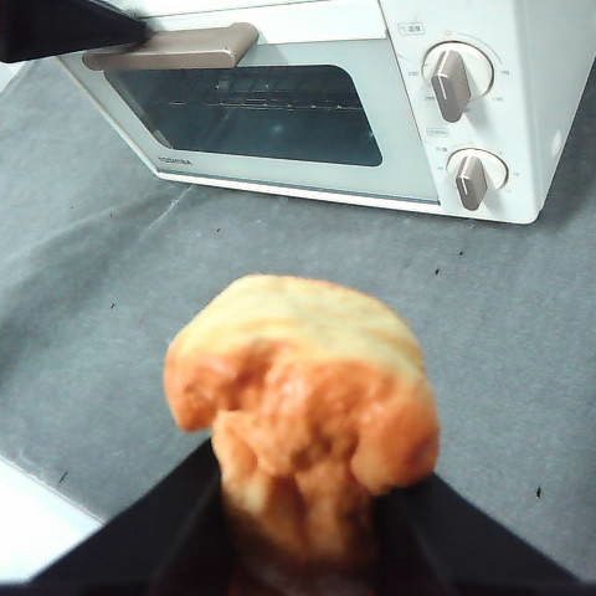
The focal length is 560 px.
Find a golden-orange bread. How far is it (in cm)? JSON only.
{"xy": [303, 371], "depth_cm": 8.0}
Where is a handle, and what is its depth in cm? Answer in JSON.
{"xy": [195, 49], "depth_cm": 32.4}
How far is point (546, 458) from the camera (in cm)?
32.2
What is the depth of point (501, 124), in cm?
30.4
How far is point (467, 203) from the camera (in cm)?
34.7
